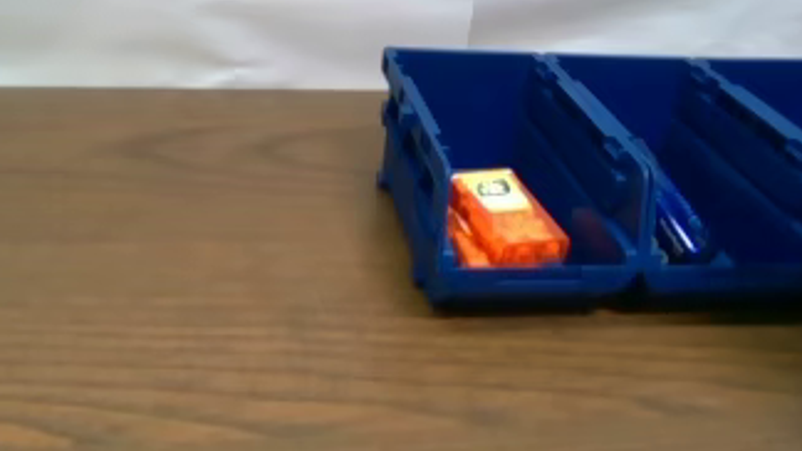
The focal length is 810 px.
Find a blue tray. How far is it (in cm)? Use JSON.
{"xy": [790, 149], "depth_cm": 40.5}
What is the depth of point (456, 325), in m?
0.39
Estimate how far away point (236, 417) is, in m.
0.34
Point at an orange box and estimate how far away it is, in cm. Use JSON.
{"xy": [521, 236], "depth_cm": 38.5}
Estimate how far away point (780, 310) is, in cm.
41.7
